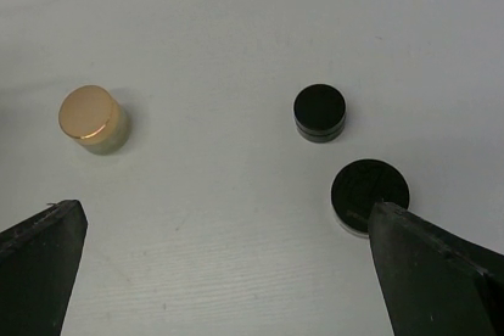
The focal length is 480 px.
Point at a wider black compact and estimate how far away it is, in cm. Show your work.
Position in the image: (363, 191)
Edge pixels: (336, 215), (398, 170)
Apparent size = √((398 - 336)² + (215 - 170)²) = 77 px
Actual size ≈ 6.2 cm
Distance = focal length × actual size / apparent size = 480 × 6.2 / 77 = 38.6 cm
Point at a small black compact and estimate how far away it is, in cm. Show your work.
Position in the image: (322, 111)
Edge pixels: (320, 84), (320, 141)
Apparent size = 141 - 84 = 57 px
Actual size ≈ 5.0 cm
Distance = focal length × actual size / apparent size = 480 × 5.0 / 57 = 42.1 cm
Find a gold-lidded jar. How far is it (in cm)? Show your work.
Position in the image: (94, 118)
Edge pixels: (69, 93), (119, 147)
Apparent size = √((119 - 69)² + (147 - 93)²) = 74 px
Actual size ≈ 6.9 cm
Distance = focal length × actual size / apparent size = 480 × 6.9 / 74 = 44.8 cm
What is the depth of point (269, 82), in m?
0.469
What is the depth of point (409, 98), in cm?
43.4
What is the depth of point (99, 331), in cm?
41.9
